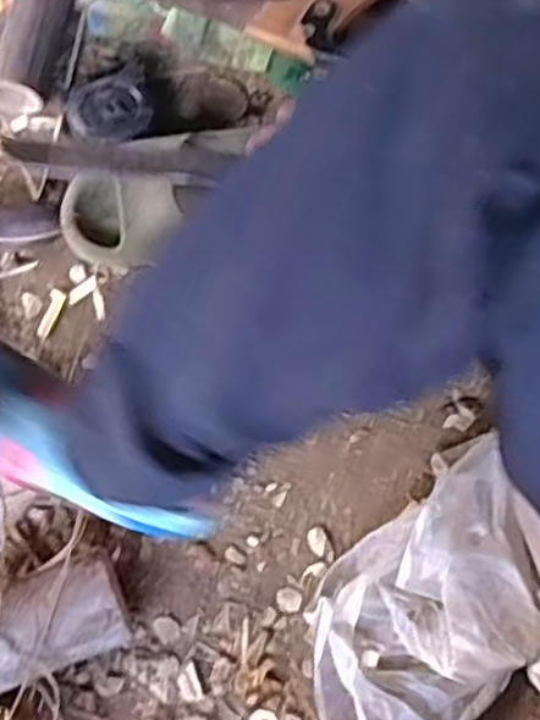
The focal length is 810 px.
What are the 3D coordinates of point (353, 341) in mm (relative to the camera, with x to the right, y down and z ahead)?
(37, -8, 359)

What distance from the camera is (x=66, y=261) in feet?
2.45

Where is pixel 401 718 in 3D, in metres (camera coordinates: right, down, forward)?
(0.099, 0.271, 0.623)

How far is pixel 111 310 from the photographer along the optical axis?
730 millimetres

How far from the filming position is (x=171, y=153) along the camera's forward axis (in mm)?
638

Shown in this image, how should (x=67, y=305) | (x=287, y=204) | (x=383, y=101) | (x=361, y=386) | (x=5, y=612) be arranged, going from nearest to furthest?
(x=383, y=101) < (x=287, y=204) < (x=361, y=386) < (x=5, y=612) < (x=67, y=305)

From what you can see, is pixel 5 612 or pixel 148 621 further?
pixel 148 621

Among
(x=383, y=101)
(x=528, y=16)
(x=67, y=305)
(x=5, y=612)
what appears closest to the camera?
(x=528, y=16)

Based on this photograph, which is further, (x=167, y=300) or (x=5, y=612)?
(x=5, y=612)

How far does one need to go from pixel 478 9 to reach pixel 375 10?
0.52 m

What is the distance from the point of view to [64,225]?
2.335 ft

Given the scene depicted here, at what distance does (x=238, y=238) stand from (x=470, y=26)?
141 mm

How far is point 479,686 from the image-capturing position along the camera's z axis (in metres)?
0.63

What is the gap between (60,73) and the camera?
0.80 meters

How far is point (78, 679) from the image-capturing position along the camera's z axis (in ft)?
2.10

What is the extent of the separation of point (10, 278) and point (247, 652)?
392 millimetres

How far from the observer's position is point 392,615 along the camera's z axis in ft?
2.13

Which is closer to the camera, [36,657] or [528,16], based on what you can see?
[528,16]

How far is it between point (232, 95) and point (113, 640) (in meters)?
0.51

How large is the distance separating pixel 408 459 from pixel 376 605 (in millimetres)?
124

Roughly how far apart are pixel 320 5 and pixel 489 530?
1.579ft

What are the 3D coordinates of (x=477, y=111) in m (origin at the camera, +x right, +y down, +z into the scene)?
(0.068, -0.081, 0.264)

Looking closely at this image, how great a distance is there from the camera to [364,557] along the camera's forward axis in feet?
2.17
